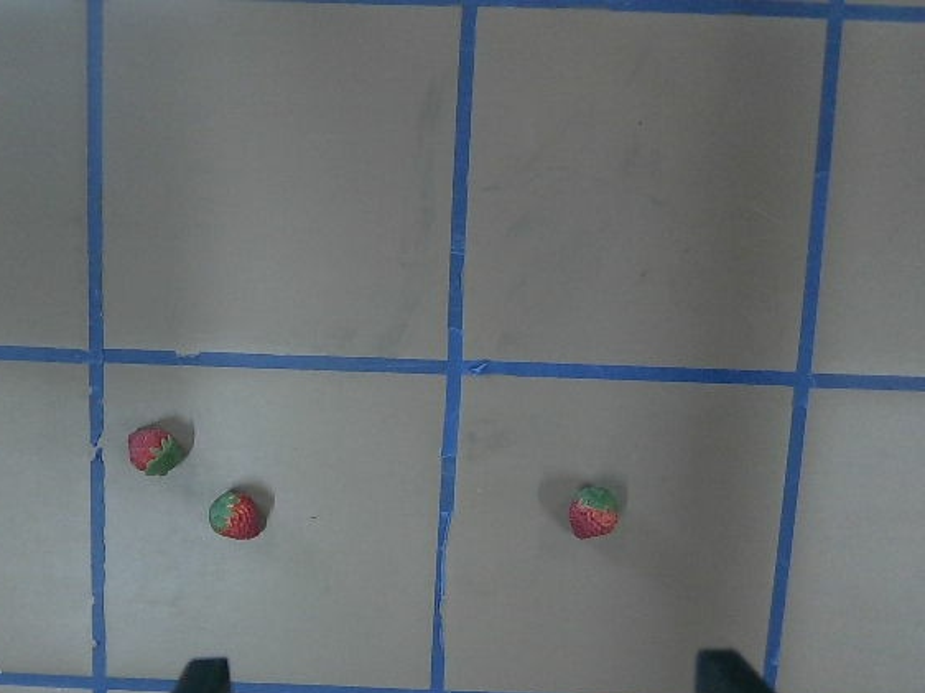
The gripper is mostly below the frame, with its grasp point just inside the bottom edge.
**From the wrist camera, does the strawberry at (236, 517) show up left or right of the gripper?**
Left

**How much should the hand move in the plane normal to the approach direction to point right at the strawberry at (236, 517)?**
Left 12.5cm / down 5.8cm

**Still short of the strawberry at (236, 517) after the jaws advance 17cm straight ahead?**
Yes

